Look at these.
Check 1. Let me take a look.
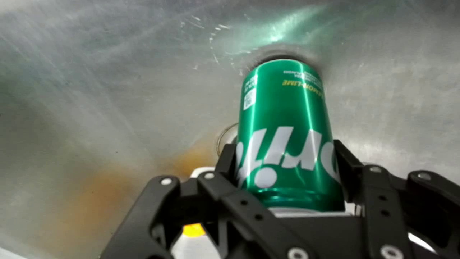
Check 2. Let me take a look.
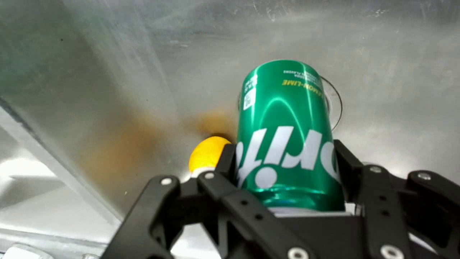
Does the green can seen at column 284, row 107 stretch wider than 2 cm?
Yes
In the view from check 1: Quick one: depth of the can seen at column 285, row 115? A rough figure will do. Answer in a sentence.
I'd say 13 cm.
